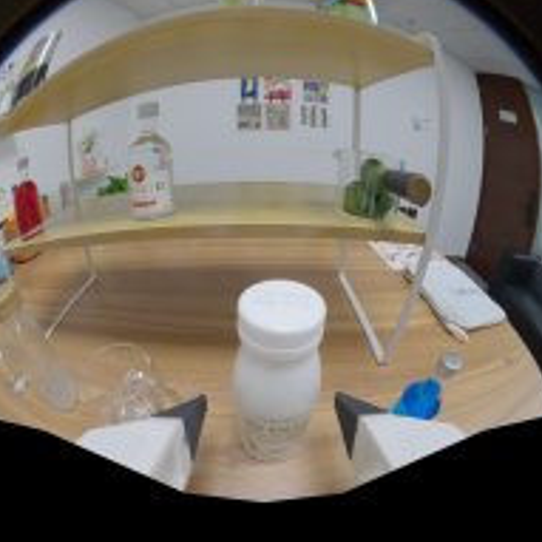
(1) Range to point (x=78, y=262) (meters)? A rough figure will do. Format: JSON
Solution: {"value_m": 0.47}
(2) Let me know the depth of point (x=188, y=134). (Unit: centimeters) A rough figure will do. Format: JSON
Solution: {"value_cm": 167}
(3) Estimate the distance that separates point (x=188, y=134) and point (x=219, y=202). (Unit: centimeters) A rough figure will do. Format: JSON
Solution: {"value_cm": 187}
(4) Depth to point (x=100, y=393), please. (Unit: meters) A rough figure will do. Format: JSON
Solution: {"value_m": 0.15}
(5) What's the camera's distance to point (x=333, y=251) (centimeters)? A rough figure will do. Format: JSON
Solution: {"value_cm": 53}
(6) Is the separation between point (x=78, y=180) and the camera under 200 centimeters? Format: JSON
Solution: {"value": true}
